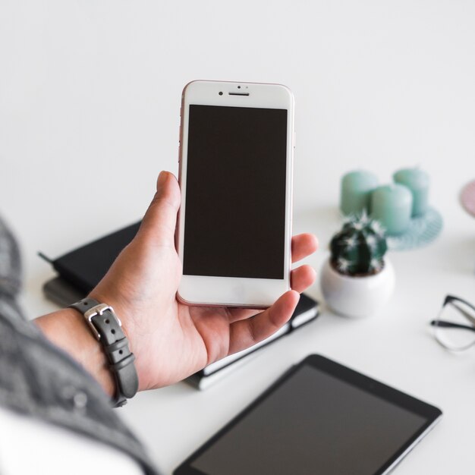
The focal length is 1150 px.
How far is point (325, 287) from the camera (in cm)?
97.7
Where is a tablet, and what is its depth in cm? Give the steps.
Pixel: (317, 427)
Edges: (174, 473), (438, 409)
Span in pixels = sqrt((438 - 174)^2 + (473 - 409)^2) = 272 px
Actual span: about 20.7 cm
Depth = focal length * actual span / span in pixels = 1150 * 20.7 / 272 = 87.5 cm
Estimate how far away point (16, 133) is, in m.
1.25
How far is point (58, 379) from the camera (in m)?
0.56
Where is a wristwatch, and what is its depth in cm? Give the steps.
Pixel: (111, 346)
Edges: (91, 298), (132, 397)
Span in pixels = sqrt((132 - 91)^2 + (397 - 298)^2) = 107 px
Actual span: about 7.3 cm
Depth = focal length * actual span / span in pixels = 1150 * 7.3 / 107 = 78.5 cm
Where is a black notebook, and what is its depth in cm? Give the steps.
Pixel: (86, 265)
Edges: (46, 296), (139, 221)
Span in pixels = sqrt((139 - 46)^2 + (296 - 221)^2) = 119 px
Actual span: about 10.5 cm
Depth = focal length * actual span / span in pixels = 1150 * 10.5 / 119 = 101.5 cm
